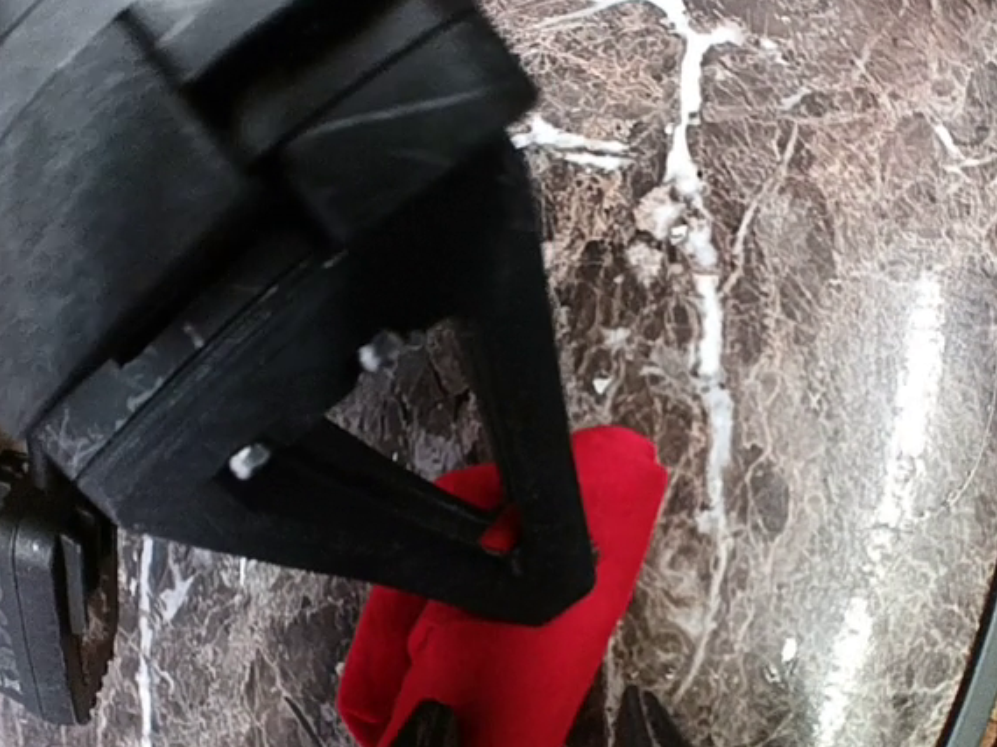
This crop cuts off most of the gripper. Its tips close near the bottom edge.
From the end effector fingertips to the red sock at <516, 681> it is 10mm.
